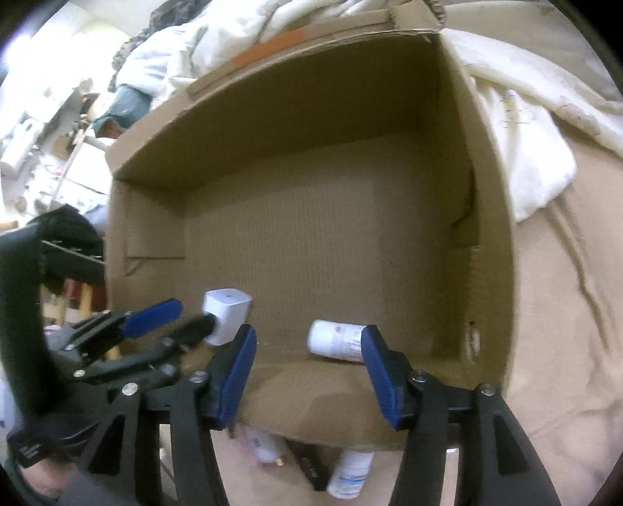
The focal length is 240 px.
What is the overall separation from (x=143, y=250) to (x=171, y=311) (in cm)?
8.2

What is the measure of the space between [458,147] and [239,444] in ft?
1.00

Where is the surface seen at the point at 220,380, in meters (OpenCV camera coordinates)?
(-0.031, 0.039, 0.074)

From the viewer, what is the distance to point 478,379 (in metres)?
0.09

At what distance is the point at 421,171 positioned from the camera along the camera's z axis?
0.515ft

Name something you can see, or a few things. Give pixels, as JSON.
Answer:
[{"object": "beige bedding", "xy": [564, 350]}]

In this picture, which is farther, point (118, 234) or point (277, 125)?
point (118, 234)

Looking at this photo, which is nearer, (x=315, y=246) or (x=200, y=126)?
(x=200, y=126)

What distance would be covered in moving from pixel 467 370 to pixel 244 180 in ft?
0.79

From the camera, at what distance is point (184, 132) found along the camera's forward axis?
13.5cm

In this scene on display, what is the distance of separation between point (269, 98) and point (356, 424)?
0.600 feet

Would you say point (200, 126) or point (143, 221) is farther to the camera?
point (143, 221)

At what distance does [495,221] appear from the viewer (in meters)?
0.07

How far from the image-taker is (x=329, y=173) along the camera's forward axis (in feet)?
0.61

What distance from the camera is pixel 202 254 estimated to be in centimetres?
24.7

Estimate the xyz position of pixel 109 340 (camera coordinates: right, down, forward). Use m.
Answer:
(-0.148, 0.052, 0.125)

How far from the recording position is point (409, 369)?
79mm

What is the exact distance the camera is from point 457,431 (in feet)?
0.19
